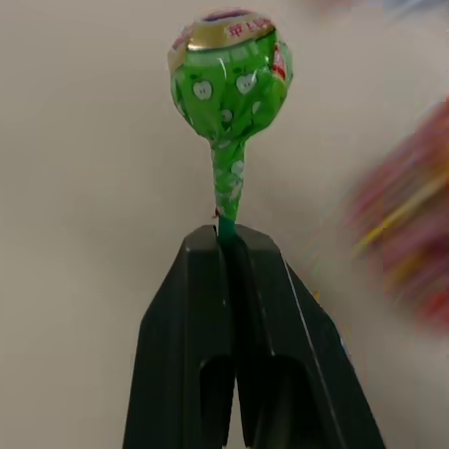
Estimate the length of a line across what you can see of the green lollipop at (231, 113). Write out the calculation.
Physical size ≈ 2.2 cm
Endpoints: (194, 129), (287, 92)
Apparent size = sqrt((287 - 194)^2 + (129 - 92)^2) = 100 px
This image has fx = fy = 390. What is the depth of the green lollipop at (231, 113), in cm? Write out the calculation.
Distance from the camera = focal length * physical size / apparent size = 390 * 2.2 / 100 = 8.6 cm
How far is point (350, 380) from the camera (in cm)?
5.8
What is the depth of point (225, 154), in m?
0.086
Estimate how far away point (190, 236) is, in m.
0.085
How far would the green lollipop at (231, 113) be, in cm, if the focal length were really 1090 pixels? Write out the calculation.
Distance from the camera = focal length * physical size / apparent size = 1090 * 2.2 / 100 = 24.0 cm
